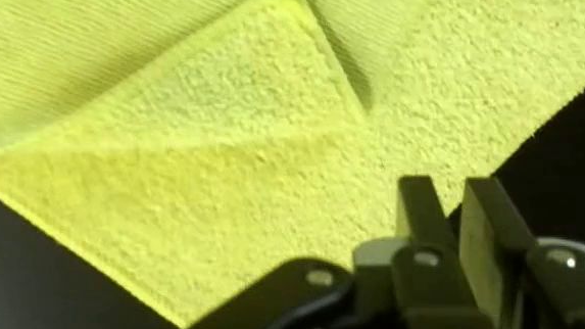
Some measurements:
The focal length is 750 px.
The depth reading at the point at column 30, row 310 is 261 millimetres.
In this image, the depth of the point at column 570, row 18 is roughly 266 millimetres.
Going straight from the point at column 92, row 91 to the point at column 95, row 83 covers 3 millimetres.
